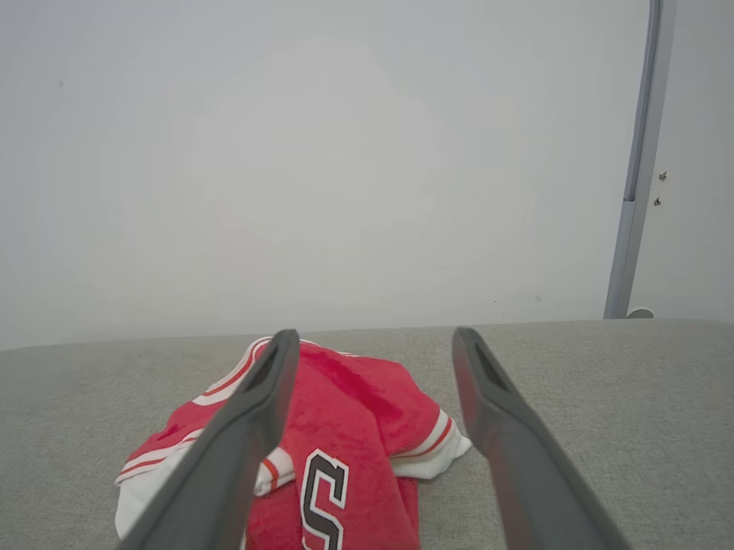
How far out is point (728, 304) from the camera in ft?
1.88

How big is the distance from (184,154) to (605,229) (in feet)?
1.89

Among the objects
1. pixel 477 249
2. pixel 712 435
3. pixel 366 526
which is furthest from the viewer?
pixel 477 249

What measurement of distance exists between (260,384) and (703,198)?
26.65 inches

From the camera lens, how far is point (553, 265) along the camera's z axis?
52.9cm

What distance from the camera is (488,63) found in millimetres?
447

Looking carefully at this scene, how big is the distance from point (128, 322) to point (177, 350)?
0.22 metres

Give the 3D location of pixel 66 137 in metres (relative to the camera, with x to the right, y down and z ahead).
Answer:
(-0.412, -0.189, 0.501)

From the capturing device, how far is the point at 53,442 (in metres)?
0.32

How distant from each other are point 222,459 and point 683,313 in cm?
73.4

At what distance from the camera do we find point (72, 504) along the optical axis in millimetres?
255

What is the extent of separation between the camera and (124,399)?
363mm

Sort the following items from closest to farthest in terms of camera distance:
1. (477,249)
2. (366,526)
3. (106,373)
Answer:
(366,526) → (106,373) → (477,249)

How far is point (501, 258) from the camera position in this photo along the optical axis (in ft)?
1.74

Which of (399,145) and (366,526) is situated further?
(399,145)

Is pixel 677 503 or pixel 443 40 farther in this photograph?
pixel 443 40

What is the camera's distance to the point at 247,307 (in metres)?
0.58

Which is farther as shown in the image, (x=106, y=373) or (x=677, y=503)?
(x=106, y=373)

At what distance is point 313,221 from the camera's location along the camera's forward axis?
1.718ft

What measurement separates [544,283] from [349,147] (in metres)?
0.33

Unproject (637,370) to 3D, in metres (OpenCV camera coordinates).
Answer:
(0.232, 0.083, 0.320)

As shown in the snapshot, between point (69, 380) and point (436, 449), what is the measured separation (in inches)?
16.69

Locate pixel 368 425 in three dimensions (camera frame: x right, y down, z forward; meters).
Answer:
(0.001, 0.082, 0.205)
